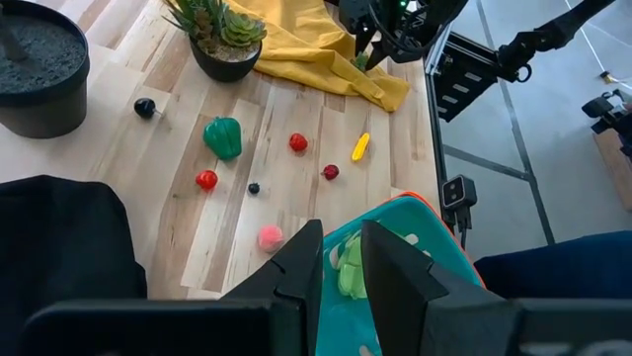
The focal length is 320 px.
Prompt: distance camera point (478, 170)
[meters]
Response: 1.989 m, roughly.

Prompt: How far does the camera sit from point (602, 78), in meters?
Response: That's 3.516 m.

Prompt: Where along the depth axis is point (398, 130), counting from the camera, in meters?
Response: Around 0.587 m.

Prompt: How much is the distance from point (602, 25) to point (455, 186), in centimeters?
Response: I get 545.8 cm.

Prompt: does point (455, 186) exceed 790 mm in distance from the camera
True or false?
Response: False.

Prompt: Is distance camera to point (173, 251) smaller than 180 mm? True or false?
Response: False.

